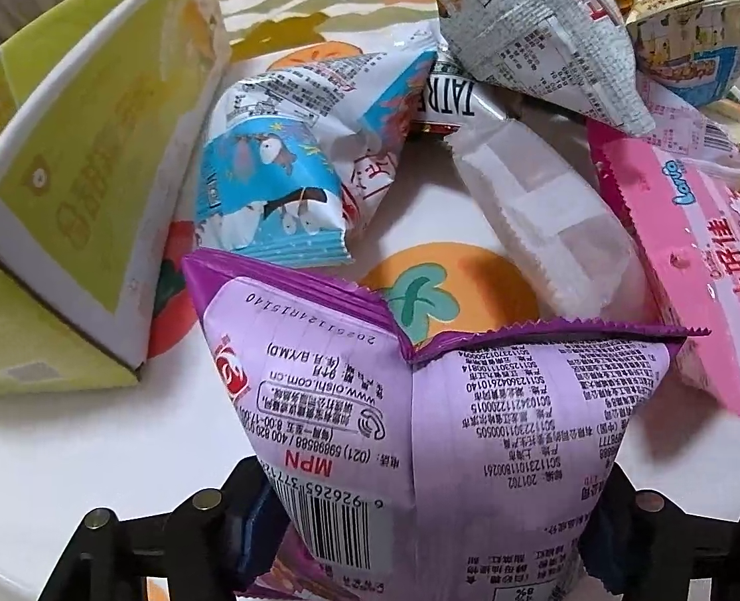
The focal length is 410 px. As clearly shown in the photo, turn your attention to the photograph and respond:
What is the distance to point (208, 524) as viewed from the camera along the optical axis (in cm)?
6.8

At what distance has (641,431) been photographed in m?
0.12

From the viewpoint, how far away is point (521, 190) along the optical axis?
11.8 centimetres

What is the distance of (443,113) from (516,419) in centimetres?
13.8

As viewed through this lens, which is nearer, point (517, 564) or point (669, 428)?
point (517, 564)

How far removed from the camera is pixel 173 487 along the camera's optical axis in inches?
5.21

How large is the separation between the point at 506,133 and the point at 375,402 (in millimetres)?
101

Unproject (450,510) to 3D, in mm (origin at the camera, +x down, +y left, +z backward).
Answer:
(39, -14, -67)

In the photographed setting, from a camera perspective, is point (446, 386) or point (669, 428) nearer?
point (446, 386)

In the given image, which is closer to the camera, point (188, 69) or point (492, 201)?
point (492, 201)

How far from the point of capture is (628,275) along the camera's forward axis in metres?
0.10

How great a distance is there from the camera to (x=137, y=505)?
0.424 ft

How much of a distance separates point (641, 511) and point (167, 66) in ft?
0.91

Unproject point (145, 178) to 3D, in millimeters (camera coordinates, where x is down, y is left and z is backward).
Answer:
(-62, 116, -179)

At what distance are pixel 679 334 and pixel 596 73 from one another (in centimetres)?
9.3

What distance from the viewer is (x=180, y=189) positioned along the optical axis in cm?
21.7

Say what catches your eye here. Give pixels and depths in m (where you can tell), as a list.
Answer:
- puffy purple foil bag [430, 440]: 0.068 m
- yellow-green cardboard box [64, 176]

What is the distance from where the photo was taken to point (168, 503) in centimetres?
12.9
